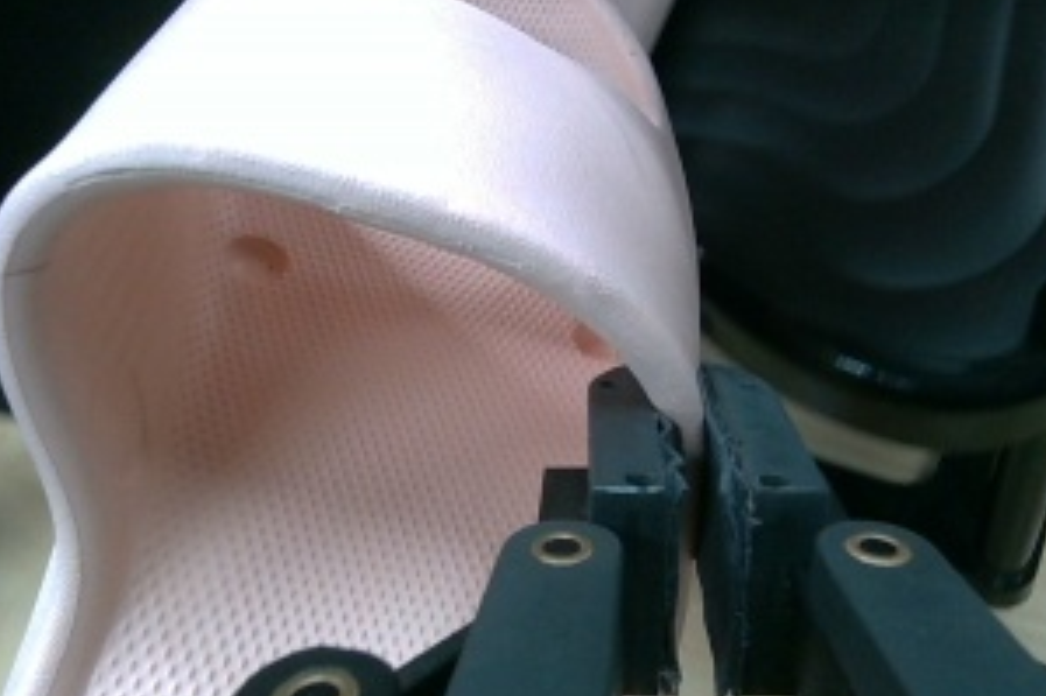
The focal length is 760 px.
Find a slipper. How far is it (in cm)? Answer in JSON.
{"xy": [337, 246], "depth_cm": 17.2}
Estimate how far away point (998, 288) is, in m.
0.187
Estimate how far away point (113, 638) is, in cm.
12.6
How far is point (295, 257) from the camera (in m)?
0.171
